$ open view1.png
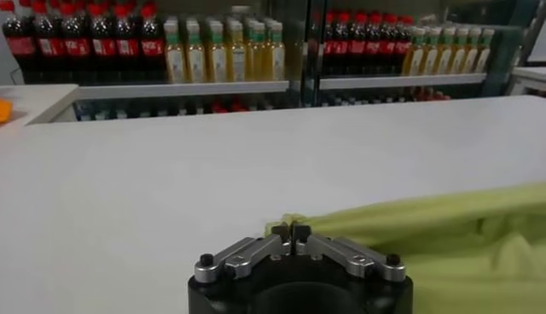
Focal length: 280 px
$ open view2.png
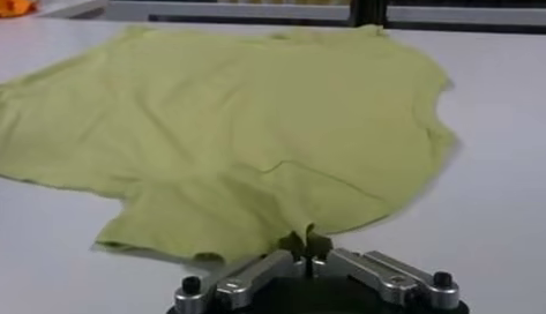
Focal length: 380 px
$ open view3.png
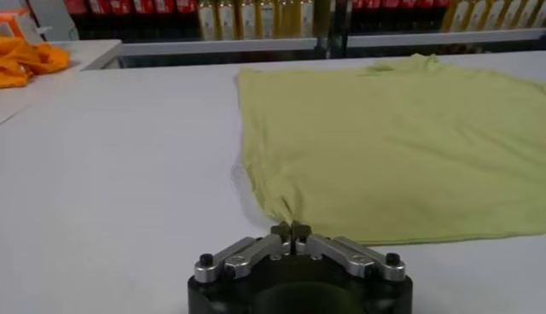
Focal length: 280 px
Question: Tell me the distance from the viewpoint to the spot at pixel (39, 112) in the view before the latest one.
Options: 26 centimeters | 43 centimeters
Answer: 43 centimeters

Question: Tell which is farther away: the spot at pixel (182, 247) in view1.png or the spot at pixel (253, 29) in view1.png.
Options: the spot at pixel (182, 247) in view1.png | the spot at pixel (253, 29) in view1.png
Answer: the spot at pixel (253, 29) in view1.png

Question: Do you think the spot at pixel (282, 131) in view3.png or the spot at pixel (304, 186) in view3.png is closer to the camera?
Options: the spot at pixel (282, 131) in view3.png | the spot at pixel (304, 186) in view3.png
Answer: the spot at pixel (304, 186) in view3.png

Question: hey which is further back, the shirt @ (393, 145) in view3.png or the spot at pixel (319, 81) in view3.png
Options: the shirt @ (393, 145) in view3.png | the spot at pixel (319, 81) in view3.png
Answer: the spot at pixel (319, 81) in view3.png

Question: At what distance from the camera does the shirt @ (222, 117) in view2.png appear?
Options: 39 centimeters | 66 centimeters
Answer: 39 centimeters

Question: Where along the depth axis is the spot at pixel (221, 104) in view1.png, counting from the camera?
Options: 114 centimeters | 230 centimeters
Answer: 114 centimeters

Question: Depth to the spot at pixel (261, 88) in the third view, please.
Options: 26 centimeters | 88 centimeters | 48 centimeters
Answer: 48 centimeters

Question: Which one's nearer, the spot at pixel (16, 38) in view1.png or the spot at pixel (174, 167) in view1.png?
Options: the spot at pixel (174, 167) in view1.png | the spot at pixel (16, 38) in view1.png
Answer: the spot at pixel (174, 167) in view1.png

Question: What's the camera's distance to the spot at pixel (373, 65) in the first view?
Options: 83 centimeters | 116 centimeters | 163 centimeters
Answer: 116 centimeters

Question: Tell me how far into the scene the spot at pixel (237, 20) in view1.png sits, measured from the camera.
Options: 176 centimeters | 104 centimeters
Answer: 104 centimeters

